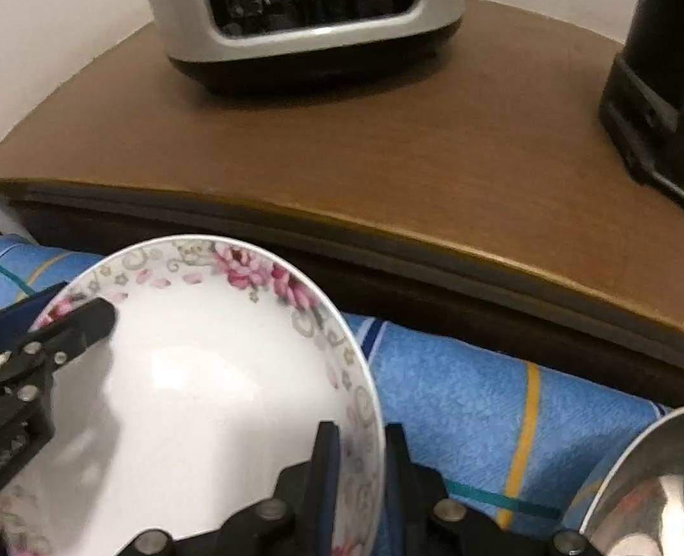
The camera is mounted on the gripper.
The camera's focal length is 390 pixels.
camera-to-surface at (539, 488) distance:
0.14 meters
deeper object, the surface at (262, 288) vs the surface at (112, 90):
The surface at (112, 90)
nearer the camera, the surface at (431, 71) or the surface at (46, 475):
The surface at (46, 475)
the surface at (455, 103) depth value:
0.23 meters
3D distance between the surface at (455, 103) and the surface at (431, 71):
0.05 meters
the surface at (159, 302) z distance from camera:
0.17 meters
